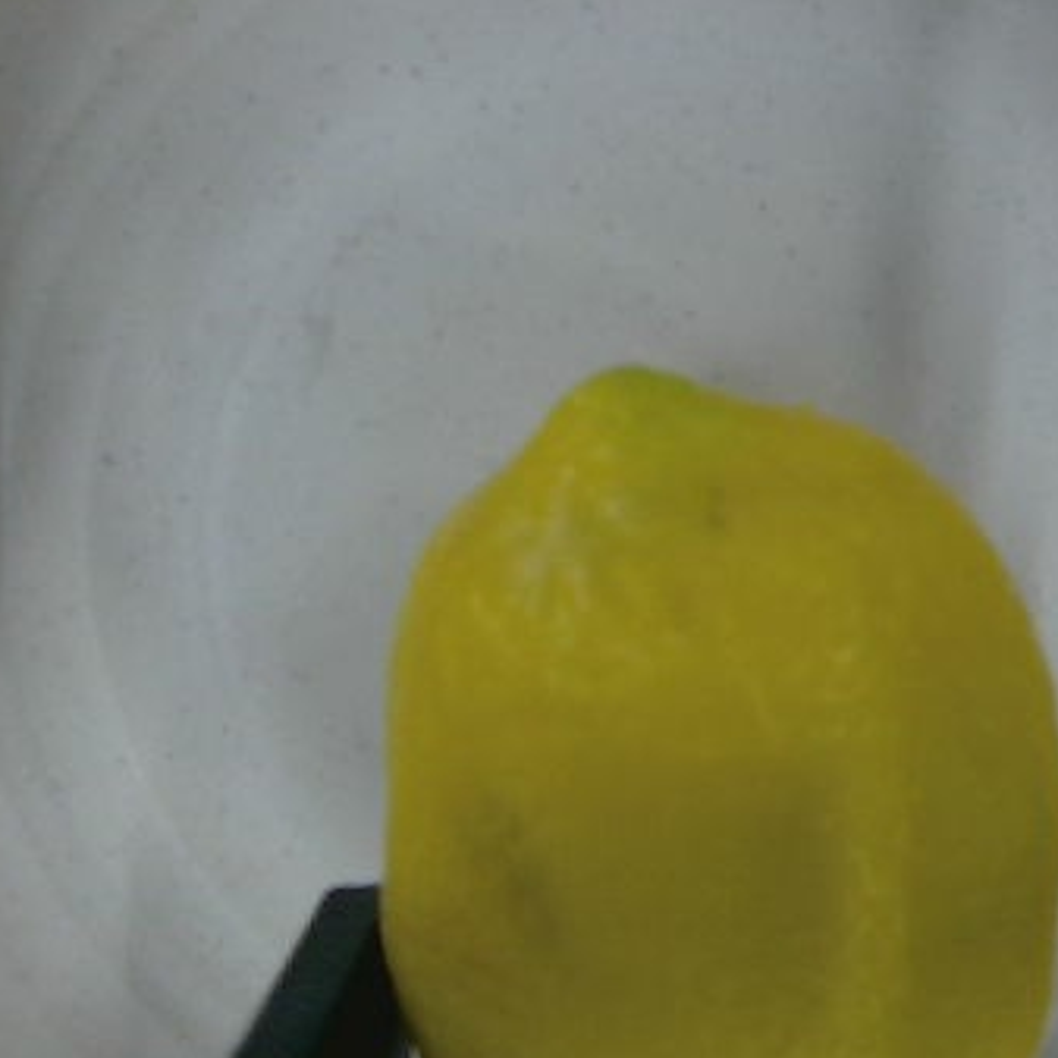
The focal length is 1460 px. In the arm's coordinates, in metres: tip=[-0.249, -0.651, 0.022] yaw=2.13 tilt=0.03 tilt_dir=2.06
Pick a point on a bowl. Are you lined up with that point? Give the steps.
Bowl: pixel (890, 32)
Where the gripper would land: (840, 915)
Offset right in the picture ~ 0.008 m
Offset up in the picture ~ 0.096 m
Picture right, in the arm's axes = (cos(yaw), sin(yaw)) = (cos(2.13), sin(2.13)) = (-0.531, 0.848)
Picture up, in the arm's axes = (-sin(yaw), cos(yaw)) = (-0.848, -0.531)
Move = offset right * picture right + offset up * picture up = 0.008 * (-0.531, 0.848) + 0.096 * (-0.848, -0.531) = (-0.086, -0.044) m
Goal = tip + move = (-0.249, -0.651) + (-0.086, -0.044) = (-0.335, -0.695) m
Length of the move = sqrt((-0.086)**2 + (-0.044)**2) = 0.097 m
Lined up (within 0.02 m)? 0.097 >= 0.02, so no
